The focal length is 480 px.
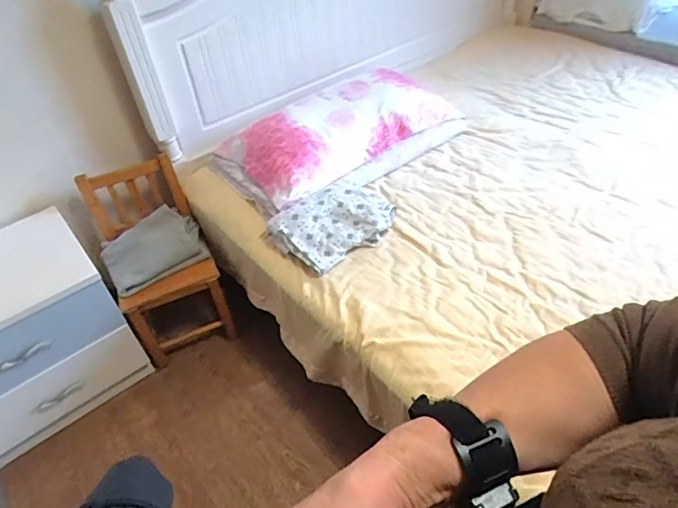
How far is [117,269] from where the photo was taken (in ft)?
4.732

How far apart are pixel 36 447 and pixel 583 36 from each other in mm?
2628

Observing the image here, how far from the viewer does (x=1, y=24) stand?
125.0 cm

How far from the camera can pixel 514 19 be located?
2321 mm

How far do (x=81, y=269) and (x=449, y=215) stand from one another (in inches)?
44.91

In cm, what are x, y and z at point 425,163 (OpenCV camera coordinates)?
(27.5, -29.0, 153.5)

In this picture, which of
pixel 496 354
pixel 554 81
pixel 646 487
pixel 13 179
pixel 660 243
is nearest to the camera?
pixel 646 487

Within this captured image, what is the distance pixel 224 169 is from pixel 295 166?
30.6cm

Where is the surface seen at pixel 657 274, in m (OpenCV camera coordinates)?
(0.743, 0.047, 1.126)

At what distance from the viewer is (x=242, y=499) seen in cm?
134.5

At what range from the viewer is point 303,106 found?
157.2cm

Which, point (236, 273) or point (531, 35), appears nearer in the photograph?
point (236, 273)

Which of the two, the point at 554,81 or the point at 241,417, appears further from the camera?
the point at 554,81

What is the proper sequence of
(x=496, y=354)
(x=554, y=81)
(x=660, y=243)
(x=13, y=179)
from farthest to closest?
(x=554, y=81), (x=13, y=179), (x=660, y=243), (x=496, y=354)

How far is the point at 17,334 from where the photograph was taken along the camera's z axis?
1200mm

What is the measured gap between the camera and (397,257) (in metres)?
1.238

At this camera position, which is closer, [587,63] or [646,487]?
[646,487]

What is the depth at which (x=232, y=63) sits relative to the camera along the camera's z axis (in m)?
1.551

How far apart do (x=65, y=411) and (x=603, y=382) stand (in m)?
1.460

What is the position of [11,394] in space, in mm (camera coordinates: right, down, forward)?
(-853, 366, 1254)

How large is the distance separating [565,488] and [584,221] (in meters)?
1.198

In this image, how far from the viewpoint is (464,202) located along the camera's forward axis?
4.546 feet

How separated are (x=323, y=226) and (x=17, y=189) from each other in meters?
0.923
